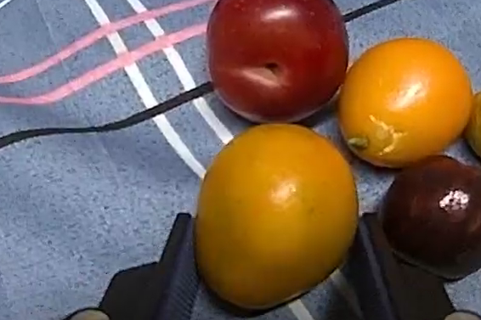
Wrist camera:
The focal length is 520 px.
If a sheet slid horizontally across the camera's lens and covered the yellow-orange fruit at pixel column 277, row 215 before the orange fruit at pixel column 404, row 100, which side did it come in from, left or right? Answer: Left.
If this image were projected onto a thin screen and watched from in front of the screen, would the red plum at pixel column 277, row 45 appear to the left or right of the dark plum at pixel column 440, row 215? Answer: Left.
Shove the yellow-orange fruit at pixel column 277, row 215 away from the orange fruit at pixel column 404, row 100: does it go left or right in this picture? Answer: Left.
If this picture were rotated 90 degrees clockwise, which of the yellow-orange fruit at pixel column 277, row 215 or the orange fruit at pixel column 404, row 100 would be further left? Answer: The yellow-orange fruit.
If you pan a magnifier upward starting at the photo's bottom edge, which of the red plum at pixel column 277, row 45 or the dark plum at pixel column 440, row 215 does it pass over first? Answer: The dark plum.
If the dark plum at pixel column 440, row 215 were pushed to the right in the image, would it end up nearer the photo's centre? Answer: No.
